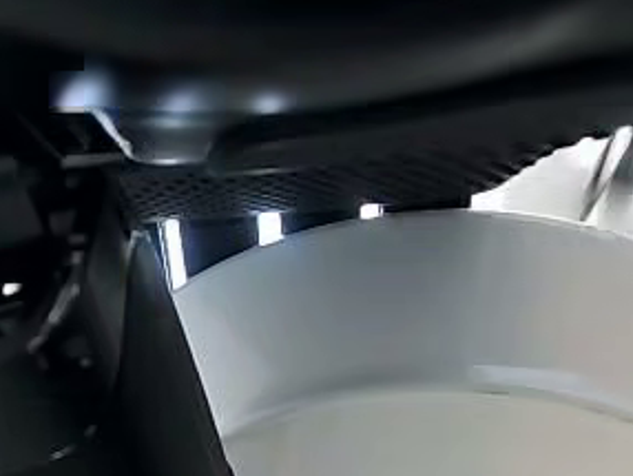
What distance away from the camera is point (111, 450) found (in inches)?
2.47

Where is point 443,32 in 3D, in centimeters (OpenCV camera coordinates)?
(1.0, -1.6, 5.9)

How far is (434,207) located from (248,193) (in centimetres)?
4.1

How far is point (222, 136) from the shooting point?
0.07 metres

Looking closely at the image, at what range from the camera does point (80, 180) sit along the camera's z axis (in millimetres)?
65

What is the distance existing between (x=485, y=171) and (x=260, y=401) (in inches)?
1.88

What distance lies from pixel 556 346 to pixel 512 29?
60 millimetres

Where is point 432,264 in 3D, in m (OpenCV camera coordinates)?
(0.017, 0.004, 0.106)

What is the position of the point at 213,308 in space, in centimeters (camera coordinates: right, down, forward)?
(-1.7, 1.2, 11.3)

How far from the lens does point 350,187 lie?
0.08 meters

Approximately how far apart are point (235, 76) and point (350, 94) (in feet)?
0.03

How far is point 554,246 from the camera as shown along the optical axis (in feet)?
0.38

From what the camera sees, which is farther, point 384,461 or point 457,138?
point 384,461

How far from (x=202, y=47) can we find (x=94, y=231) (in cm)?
1.9

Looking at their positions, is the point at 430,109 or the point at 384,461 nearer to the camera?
the point at 430,109

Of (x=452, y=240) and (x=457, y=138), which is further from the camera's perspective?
(x=452, y=240)

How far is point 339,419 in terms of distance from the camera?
0.10 meters

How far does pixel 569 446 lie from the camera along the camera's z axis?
10.6 centimetres

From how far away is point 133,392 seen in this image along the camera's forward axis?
0.07m

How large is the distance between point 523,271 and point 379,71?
0.192ft

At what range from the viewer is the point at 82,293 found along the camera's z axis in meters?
0.06
